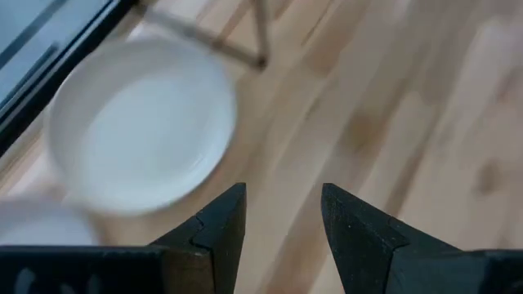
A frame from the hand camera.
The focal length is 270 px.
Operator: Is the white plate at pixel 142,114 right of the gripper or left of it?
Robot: left
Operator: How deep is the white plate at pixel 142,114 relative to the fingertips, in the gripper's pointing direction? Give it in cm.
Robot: 20.2 cm
